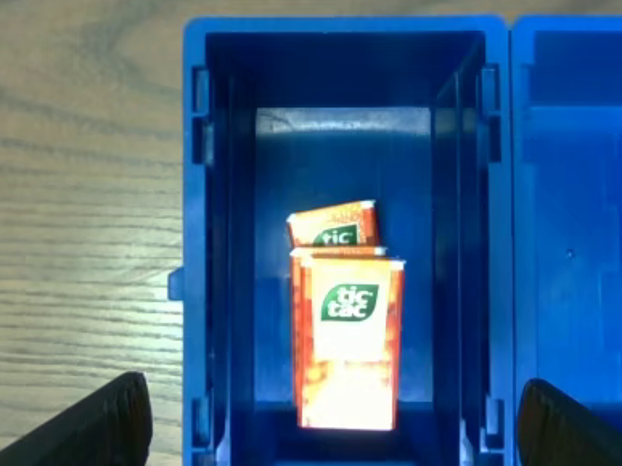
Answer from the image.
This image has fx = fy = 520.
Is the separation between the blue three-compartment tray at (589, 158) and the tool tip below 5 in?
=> no
